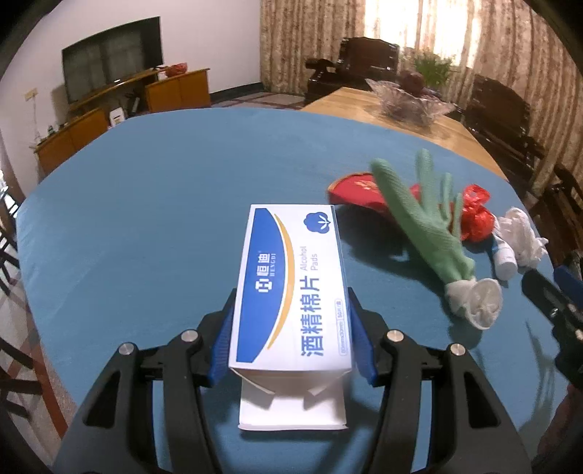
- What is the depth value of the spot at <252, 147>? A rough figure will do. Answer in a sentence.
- The camera depth at the spot at <252, 147> is 32cm.
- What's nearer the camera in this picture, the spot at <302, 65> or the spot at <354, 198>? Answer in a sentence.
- Between the spot at <354, 198> and the spot at <302, 65>, the nearer to the camera turns out to be the spot at <354, 198>.
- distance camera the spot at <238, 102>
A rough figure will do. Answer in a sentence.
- Relative to the camera, the spot at <238, 102> sits at a depth of 257cm.
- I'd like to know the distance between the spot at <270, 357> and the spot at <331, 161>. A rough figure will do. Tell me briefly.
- Straight-line distance, the spot at <270, 357> to the spot at <331, 161>: 27cm.
